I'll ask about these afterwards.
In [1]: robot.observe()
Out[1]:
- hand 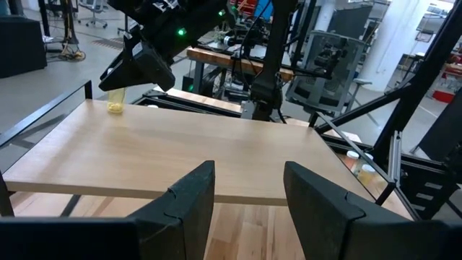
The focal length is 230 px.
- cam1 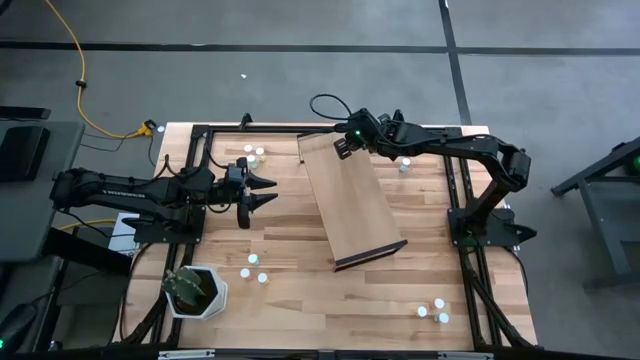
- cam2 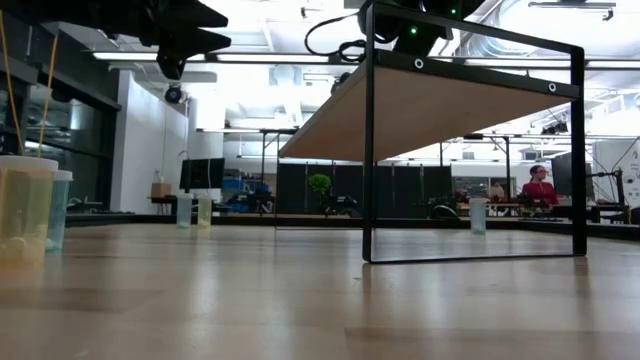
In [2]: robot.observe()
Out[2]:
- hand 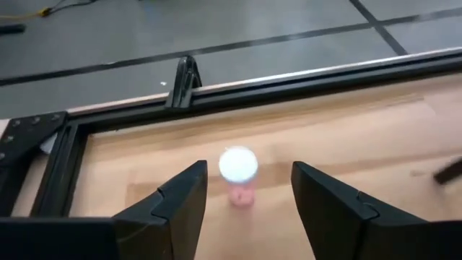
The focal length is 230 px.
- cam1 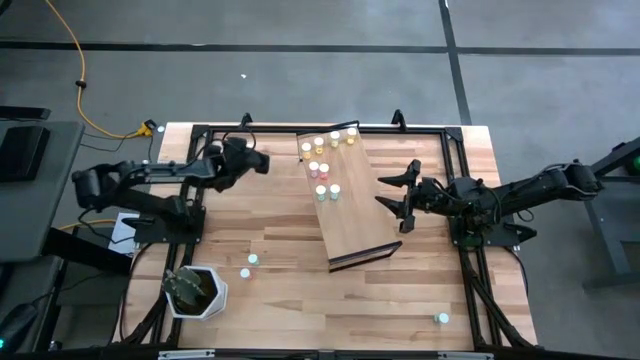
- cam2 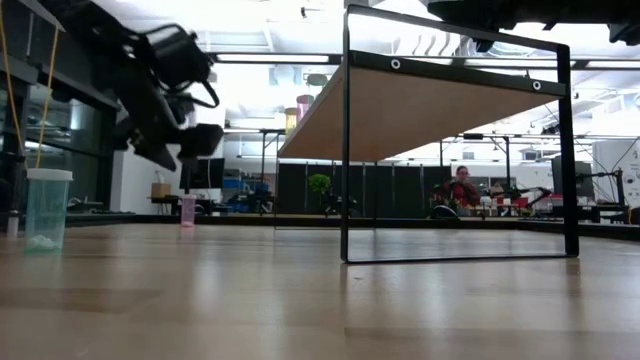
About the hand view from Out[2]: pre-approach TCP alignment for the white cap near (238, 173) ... left 0.3 inches; down 0.8 inches
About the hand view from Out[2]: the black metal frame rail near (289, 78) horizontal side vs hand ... right
